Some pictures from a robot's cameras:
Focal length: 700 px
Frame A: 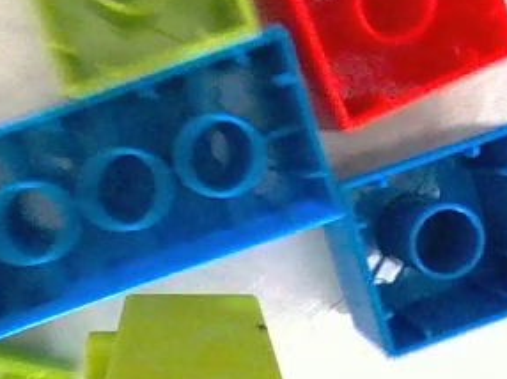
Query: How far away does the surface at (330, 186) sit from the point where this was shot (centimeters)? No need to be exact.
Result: Approx. 11 cm
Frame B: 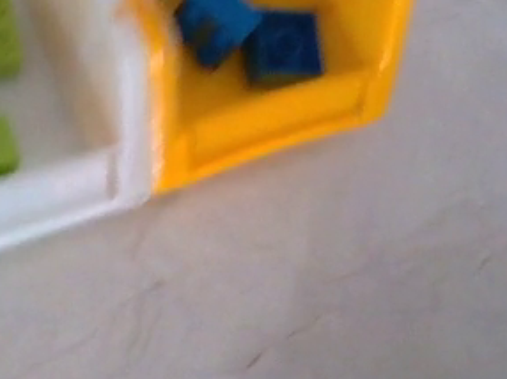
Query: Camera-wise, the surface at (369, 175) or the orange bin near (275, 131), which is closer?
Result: The orange bin near (275, 131)
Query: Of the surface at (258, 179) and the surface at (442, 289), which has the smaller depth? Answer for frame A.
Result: The surface at (258, 179)
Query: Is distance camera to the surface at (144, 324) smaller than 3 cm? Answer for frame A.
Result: No
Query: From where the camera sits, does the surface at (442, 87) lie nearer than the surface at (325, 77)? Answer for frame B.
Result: No
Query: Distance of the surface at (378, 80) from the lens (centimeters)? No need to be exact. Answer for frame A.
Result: Approx. 12 cm
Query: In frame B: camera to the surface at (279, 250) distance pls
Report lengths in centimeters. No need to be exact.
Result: Approx. 33 cm
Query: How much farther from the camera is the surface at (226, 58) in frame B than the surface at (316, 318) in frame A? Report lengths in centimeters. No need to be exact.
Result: 18 cm
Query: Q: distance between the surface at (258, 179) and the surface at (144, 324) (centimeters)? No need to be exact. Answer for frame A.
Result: Approx. 4 cm
